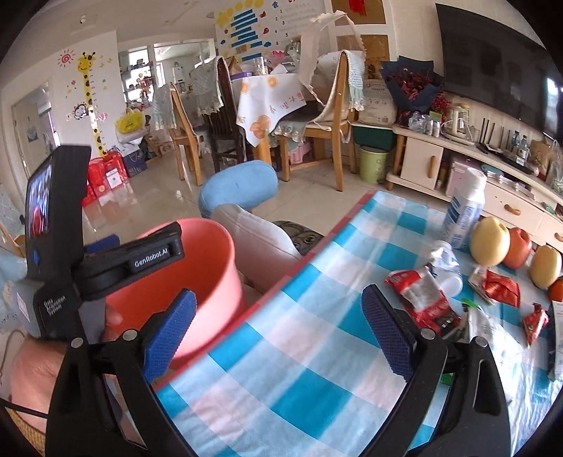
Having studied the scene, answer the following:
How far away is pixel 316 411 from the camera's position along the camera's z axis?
0.14m

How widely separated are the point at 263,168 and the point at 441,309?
1.877ft

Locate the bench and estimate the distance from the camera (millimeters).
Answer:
[316,352], 193 millimeters

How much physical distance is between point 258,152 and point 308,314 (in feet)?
3.98

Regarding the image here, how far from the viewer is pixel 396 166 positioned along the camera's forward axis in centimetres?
123.0

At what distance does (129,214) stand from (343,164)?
1865mm

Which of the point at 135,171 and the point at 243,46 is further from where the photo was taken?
the point at 135,171

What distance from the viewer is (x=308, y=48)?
883mm

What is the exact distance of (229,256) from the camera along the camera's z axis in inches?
9.18

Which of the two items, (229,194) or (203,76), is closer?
(229,194)

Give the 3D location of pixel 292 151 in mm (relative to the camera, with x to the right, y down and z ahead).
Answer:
(115, -609, 1610)

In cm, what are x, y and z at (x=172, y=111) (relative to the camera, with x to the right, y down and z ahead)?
(-78.2, -87.2, 128.6)

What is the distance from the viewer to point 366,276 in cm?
26.6

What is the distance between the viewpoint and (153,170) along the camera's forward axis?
2.40m

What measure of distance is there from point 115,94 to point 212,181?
3.10 meters

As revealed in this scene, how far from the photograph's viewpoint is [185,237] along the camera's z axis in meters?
0.33

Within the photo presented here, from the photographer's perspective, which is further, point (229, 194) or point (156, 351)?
point (229, 194)

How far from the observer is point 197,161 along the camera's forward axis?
160.0 cm
